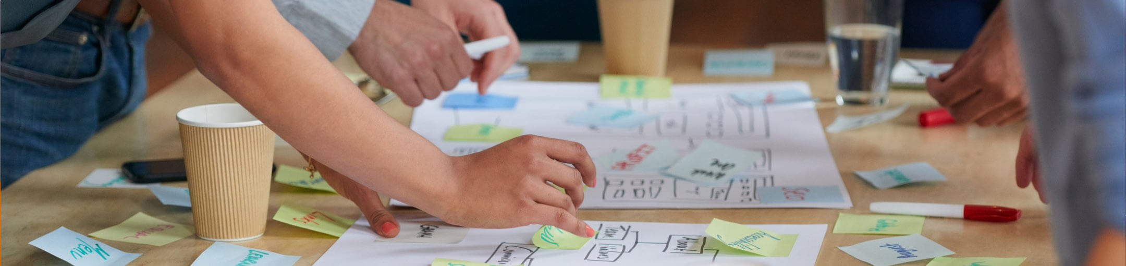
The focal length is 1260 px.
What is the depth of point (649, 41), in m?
1.553
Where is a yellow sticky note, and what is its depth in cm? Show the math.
Pixel: (144, 231)
Edge pixels: (90, 233), (191, 230)
Size in pixels = √((191 - 90)² + (233 - 230)²) = 101 px
True size ≈ 8.1 cm
Depth = focal length · true size / size in pixels = 1260 · 8.1 / 101 = 101.0 cm
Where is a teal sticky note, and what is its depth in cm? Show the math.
Pixel: (713, 162)
Edge pixels: (664, 170), (761, 156)
Size in pixels = √((761 - 664)² + (170 - 156)²) = 98 px
True size ≈ 9.3 cm
Depth = focal length · true size / size in pixels = 1260 · 9.3 / 98 = 119.6 cm
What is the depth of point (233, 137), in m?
0.960
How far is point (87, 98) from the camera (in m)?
1.316
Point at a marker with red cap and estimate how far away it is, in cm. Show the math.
Pixel: (948, 211)
Edge pixels: (868, 205), (1019, 215)
Size in pixels = √((1019 - 868)² + (215 - 205)²) = 151 px
True size ≈ 12.4 cm
Depth = focal length · true size / size in pixels = 1260 · 12.4 / 151 = 103.5 cm
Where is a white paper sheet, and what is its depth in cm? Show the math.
Pixel: (673, 125)
Edge pixels: (417, 115), (832, 159)
Size in pixels = √((832 - 417)² + (159 - 115)²) = 417 px
True size ≈ 43.8 cm
Depth = focal length · true size / size in pixels = 1260 · 43.8 / 417 = 132.3 cm
